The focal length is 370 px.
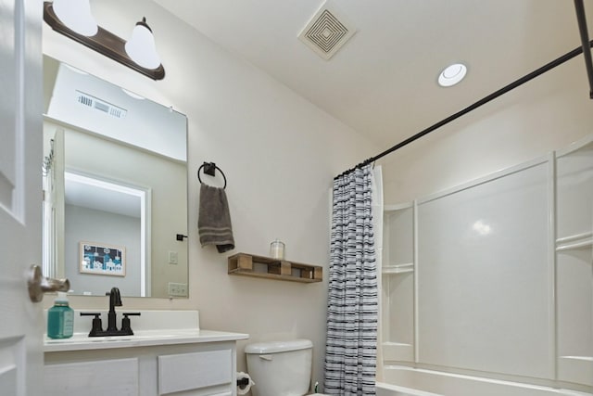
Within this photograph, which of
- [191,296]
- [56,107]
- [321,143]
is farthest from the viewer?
[321,143]

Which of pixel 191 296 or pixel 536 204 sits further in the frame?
pixel 536 204

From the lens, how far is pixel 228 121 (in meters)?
2.30

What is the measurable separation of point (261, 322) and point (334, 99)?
1.73m

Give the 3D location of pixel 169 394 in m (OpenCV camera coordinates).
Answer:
(-0.44, 0.69, 1.30)

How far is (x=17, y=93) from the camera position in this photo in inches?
22.4

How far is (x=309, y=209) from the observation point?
2.75 meters

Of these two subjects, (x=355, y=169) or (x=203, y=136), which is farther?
(x=355, y=169)

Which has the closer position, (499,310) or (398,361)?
(499,310)

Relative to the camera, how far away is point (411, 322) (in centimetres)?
308

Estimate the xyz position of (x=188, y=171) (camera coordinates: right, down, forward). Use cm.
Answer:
(-59, -15, 203)

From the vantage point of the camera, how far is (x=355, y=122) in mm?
3223

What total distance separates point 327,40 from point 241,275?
1.56 m

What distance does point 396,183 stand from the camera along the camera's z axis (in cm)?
350

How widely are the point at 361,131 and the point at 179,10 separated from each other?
1811mm

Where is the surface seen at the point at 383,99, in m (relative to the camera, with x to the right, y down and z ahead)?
(0.69, -0.78, 2.98)

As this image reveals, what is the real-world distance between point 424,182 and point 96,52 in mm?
2600

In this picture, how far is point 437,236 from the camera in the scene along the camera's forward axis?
3025 mm

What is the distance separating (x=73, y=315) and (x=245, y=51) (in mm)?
1799

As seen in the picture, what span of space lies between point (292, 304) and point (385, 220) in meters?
1.38

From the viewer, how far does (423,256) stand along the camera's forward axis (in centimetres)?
310

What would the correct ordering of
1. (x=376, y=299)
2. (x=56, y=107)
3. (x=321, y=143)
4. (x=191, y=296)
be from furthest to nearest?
(x=321, y=143), (x=376, y=299), (x=191, y=296), (x=56, y=107)

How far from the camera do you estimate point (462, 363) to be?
2676 mm
